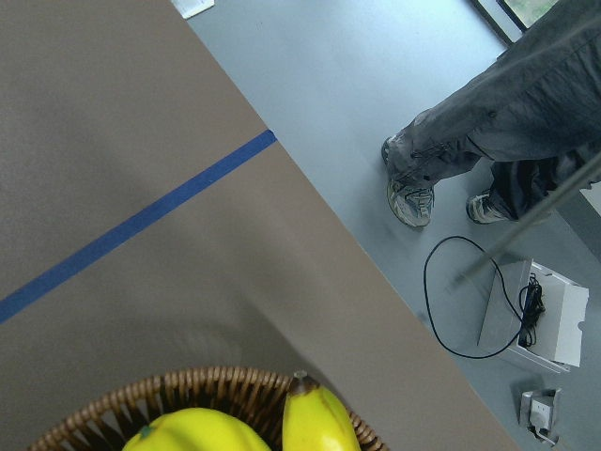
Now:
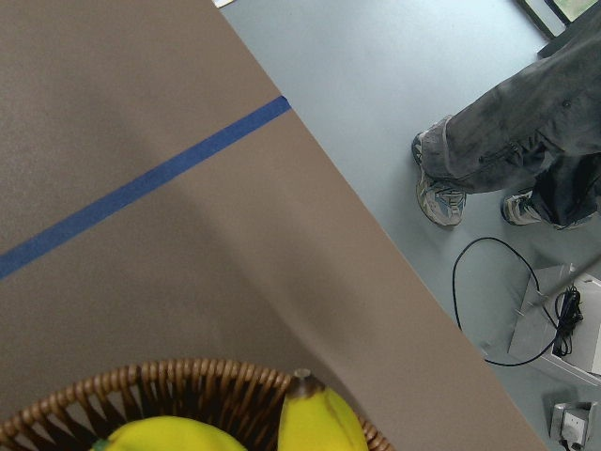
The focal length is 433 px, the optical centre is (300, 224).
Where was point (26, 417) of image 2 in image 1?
[70, 424]
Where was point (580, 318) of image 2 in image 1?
[543, 310]
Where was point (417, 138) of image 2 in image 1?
[386, 142]
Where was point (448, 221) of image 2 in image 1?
[418, 222]
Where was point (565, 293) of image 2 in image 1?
[528, 287]
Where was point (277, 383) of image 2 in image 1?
[277, 384]
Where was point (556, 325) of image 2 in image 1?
[520, 318]
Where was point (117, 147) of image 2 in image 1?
[123, 181]
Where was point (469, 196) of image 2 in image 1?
[436, 198]
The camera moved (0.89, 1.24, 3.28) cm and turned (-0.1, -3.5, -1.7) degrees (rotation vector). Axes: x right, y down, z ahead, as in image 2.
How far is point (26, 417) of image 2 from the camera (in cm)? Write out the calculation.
In image 1: (70, 424)
Lens distortion: small
Corrected for the turn = (70, 424) rotated by (0.1, 3.5, 1.7) degrees = (97, 411)
Parallax in x = 97 - 26 = 71 px
Pixels from centre = 97 - 300 = -203 px
Depth = (focal length * move right - pixels from centre * move ahead) / parallax = (433 * 0.89 - (-203) * 3.28) / 71 = (385.37 - (-665.84)) / 71 = 1051.21 / 71 = 14.8 cm
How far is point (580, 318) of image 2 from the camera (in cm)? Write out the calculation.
In image 1: (543, 310)
Lens distortion: small
Corrected for the turn = (543, 310) rotated by (0.1, 3.5, 1.7) degrees = (576, 320)
Parallax in x = 576 - 580 = -4 px, too small to triangulate
Depth ≈ 116.4 cm
